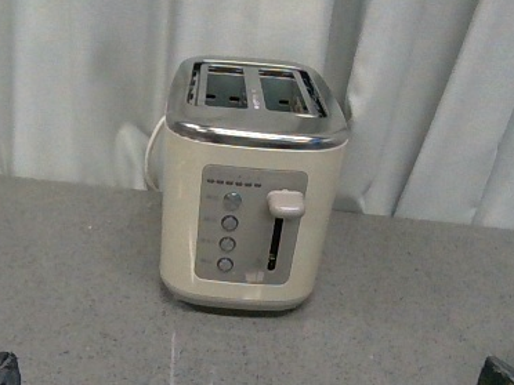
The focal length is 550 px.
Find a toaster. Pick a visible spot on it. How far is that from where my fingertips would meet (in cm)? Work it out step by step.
Where the fingertips would meet: at (247, 371), depth ~ 10.2 cm
Toaster: at (254, 138), depth ~ 41.9 cm
Forward = object depth - fingertip depth = 41.9 - 10.2 = 31.7 cm
Right of the fingertips ~ 3.8 cm
Down from the fingertips ~ -12.0 cm
Total distance = sqrt(forward**2 + right**2 + down**2) = sqrt(31.7**2 + 3.8**2 + (-12.0)**2) = 34.1 cm
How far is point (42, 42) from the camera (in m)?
0.651
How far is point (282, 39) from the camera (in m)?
0.604
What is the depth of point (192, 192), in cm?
44.7
